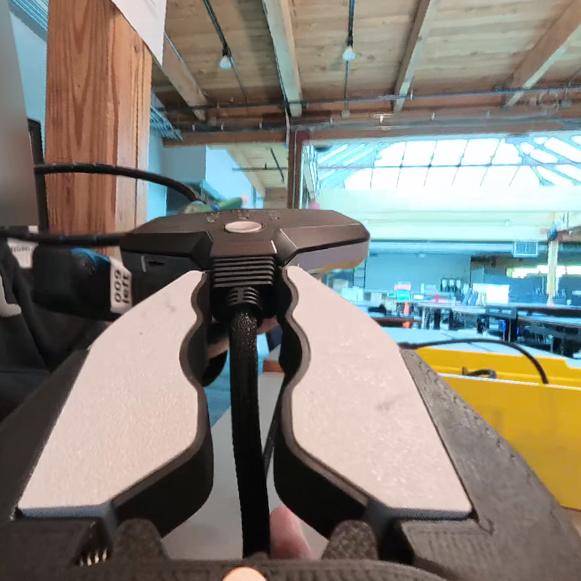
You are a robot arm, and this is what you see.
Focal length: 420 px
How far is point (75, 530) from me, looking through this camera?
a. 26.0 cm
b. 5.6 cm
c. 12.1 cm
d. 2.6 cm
b

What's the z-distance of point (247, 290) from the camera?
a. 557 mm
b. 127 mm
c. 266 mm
b

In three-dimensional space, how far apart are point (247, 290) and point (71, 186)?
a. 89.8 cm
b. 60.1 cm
a

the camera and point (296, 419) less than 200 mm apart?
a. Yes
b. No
a

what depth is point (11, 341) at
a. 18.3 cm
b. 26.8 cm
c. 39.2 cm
c

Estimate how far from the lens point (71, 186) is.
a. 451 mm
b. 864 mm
b

